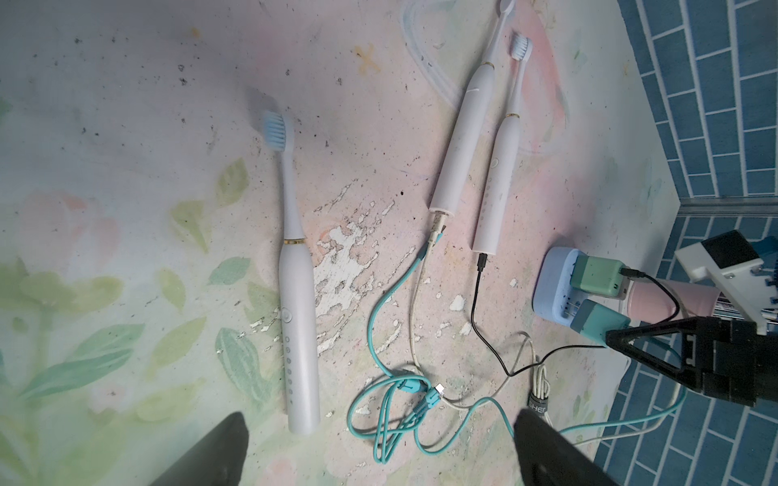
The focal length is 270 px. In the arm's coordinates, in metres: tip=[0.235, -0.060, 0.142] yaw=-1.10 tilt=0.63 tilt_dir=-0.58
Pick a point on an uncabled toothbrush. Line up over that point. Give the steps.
Uncabled toothbrush: pixel (298, 336)
Going straight down, the gripper lands at: (293, 314)
Offset right in the picture ≈ 0.003 m
Offset up in the picture ≈ -0.016 m
Picture right, in the arm's axes = (cos(yaw), sin(yaw)) = (cos(-1.10), sin(-1.10)) = (0.454, -0.891)
Picture up, in the arm's axes = (-sin(yaw), cos(yaw)) = (0.891, 0.454)
Move = offset right * picture right + offset up * picture up = 0.003 * (0.454, -0.891) + (-0.016) * (0.891, 0.454) = (-0.013, -0.010) m
New position = tip + move = (0.235, -0.060) + (-0.013, -0.010) = (0.222, -0.070) m
Length of the move = sqrt((-0.013)^2 + (-0.010)^2) = 0.016 m
Lined up to begin with (within 0.02 m)? 0.016 < 0.02, so yes
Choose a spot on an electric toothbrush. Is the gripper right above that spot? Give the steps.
Electric toothbrush: pixel (458, 139)
Going straight down, the gripper lands at: (293, 314)
Offset right in the picture ≈ 0.159 m
Offset up in the picture ≈ 0.125 m
Picture right, in the arm's axes = (cos(yaw), sin(yaw)) = (cos(-1.10), sin(-1.10)) = (0.454, -0.891)
Picture up, in the arm's axes = (-sin(yaw), cos(yaw)) = (0.891, 0.454)
Move = offset right * picture right + offset up * picture up = 0.159 * (0.454, -0.891) + 0.125 * (0.891, 0.454) = (0.184, -0.085) m
New position = tip + move = (0.235, -0.060) + (0.184, -0.085) = (0.419, -0.145) m
Length of the move = sqrt(0.184^2 + (-0.085)^2) = 0.203 m
Lined up (within 0.02 m)? 0.203 >= 0.02, so no
